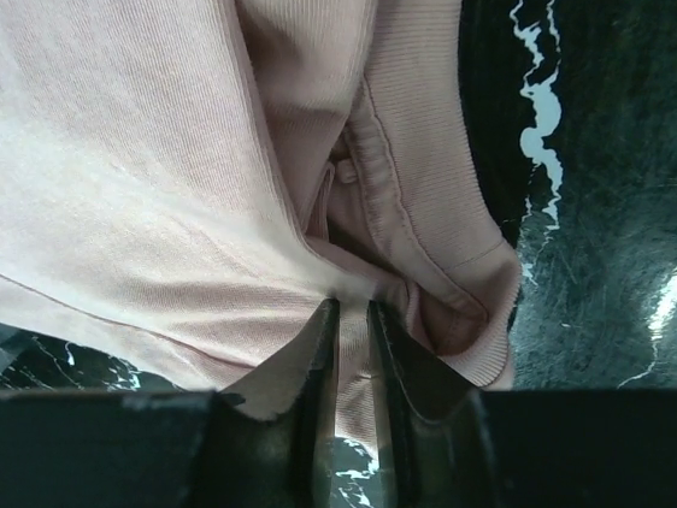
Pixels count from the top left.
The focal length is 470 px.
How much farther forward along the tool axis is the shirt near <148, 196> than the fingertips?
7mm
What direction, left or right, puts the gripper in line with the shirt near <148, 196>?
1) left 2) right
1
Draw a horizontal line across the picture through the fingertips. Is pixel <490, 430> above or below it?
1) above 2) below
2
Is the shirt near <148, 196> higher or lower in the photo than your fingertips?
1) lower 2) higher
2
